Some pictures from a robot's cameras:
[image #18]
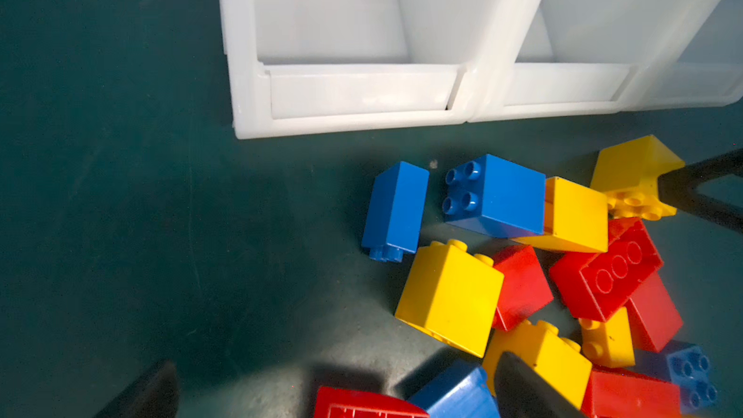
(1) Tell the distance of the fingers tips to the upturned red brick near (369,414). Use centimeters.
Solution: 6.9
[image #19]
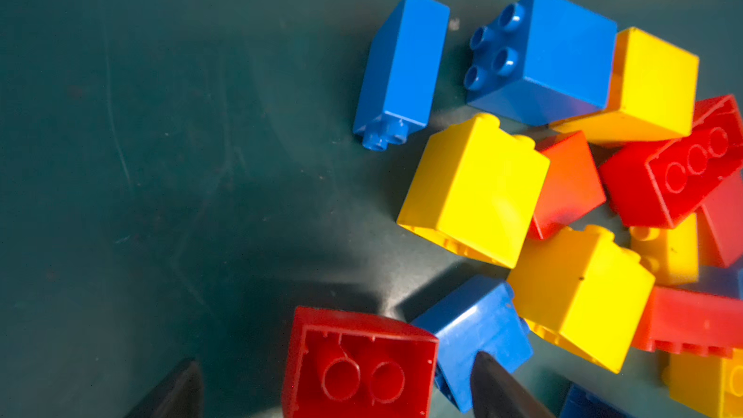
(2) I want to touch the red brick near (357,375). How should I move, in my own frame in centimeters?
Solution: right 0.8, down 1.0, forward 0.1
